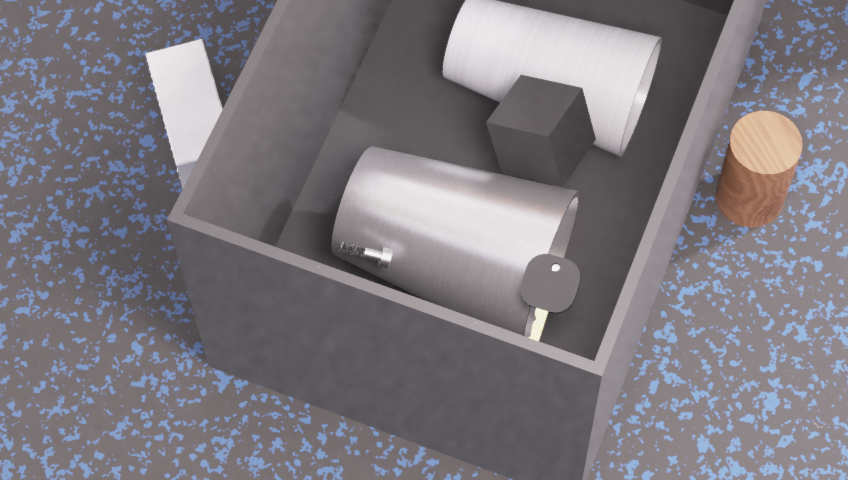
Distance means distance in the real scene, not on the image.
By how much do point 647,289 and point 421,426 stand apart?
0.132 meters

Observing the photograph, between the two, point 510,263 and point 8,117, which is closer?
point 510,263

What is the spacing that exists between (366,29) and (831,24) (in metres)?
0.258

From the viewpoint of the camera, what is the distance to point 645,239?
861 millimetres

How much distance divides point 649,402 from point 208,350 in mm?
224

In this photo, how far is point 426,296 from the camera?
3.245 feet

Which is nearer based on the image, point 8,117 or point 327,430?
point 327,430

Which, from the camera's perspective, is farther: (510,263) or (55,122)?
(55,122)

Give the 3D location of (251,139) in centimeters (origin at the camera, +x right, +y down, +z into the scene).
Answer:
(-8.1, -4.7, 93.3)

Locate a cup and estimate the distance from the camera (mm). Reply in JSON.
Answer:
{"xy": [558, 56], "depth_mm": 1024}

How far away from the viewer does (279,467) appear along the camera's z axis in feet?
3.269

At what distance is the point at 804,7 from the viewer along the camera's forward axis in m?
1.110

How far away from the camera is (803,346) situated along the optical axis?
1022 mm

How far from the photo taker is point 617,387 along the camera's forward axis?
976 millimetres

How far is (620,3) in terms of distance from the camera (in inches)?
43.64

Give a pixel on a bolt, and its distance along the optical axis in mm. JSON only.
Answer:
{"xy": [369, 253], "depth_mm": 971}

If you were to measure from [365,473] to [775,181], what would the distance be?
25.3 centimetres

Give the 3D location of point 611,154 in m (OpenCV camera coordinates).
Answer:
(0.100, -0.046, 1.068)

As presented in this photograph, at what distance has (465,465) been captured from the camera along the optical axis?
996 mm
